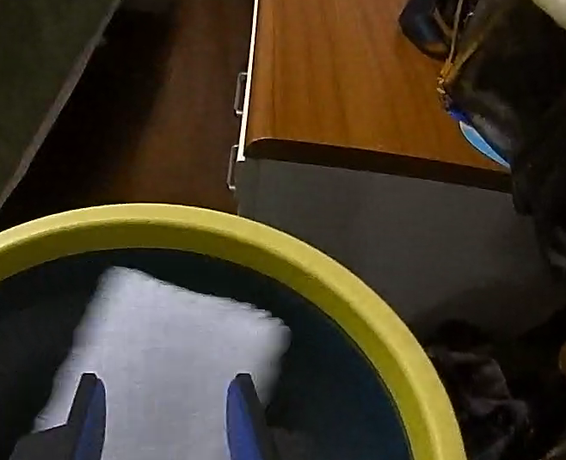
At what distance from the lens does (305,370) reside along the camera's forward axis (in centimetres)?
22.7

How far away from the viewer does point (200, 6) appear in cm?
193.3

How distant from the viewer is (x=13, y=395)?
21.7cm

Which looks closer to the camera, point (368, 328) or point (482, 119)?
point (368, 328)

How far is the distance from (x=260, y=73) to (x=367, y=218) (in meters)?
0.180

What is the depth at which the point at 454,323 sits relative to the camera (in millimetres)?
625

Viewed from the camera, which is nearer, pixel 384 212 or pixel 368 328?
pixel 368 328

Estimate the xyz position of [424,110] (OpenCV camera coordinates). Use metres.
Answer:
(0.144, -0.118, 0.508)

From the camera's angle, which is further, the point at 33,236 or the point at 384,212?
the point at 384,212

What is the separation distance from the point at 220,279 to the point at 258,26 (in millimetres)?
463

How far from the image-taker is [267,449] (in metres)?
0.092

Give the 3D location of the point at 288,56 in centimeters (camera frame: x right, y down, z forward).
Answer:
(1.1, -18.6, 55.1)

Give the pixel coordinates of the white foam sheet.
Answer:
(169, 386)

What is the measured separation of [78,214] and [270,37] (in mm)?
433

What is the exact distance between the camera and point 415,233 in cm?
51.5

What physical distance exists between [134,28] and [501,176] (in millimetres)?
1648

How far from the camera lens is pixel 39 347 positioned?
22.0 cm

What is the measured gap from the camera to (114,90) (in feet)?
4.950
